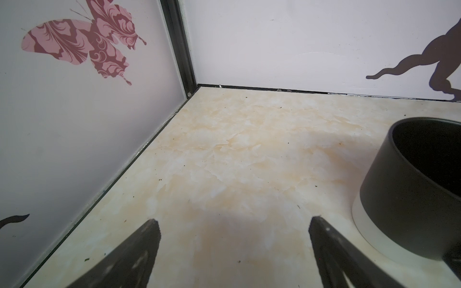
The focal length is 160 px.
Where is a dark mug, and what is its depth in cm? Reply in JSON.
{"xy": [407, 203], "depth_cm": 11.8}
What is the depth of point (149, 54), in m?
0.357
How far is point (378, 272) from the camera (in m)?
0.061
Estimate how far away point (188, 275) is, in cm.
15.7
